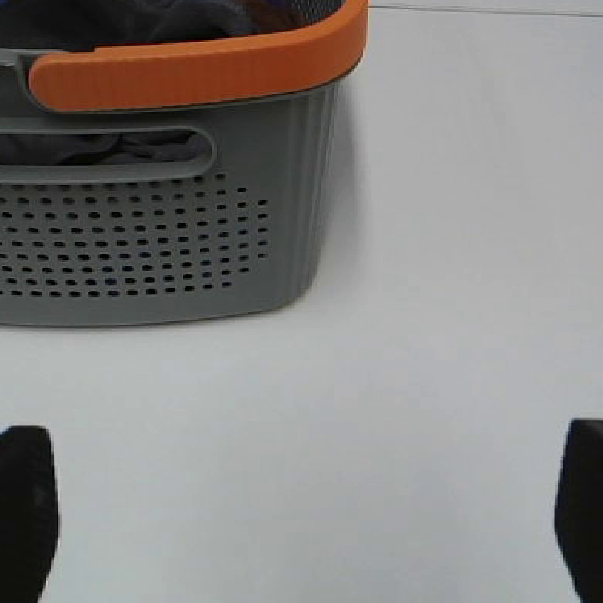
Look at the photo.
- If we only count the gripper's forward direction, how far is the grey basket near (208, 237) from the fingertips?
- 10.2 inches
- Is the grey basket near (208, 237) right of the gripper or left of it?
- Left
